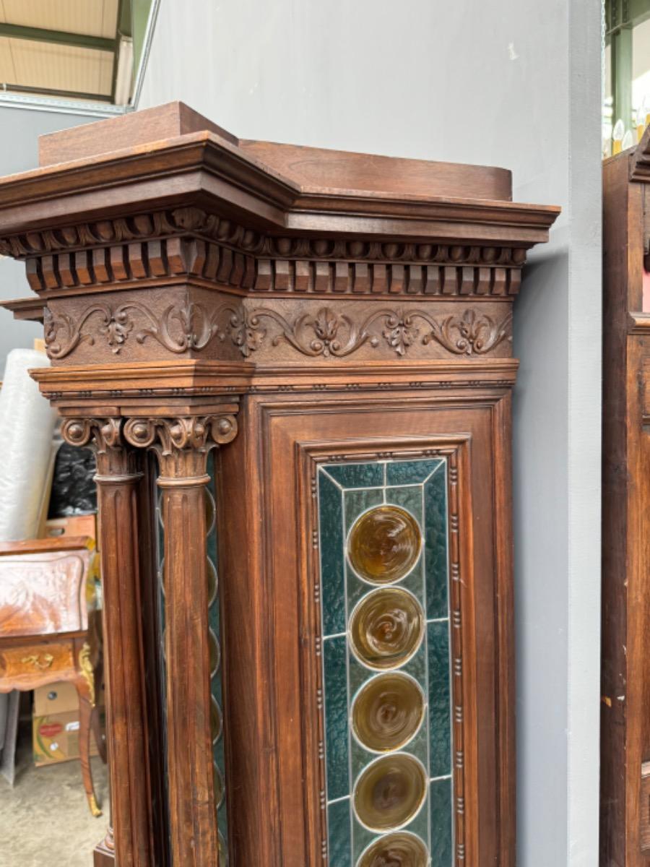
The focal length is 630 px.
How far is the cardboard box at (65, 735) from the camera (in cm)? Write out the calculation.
Endpoints: (32, 745), (93, 733)
Real span ≈ 23.1 cm
Span in the image = √((93 - 32)² + (745 - 733)²) = 62 px
Depth = focal length · real span / span in the image = 630 · 23.1 / 62 = 234.7 cm
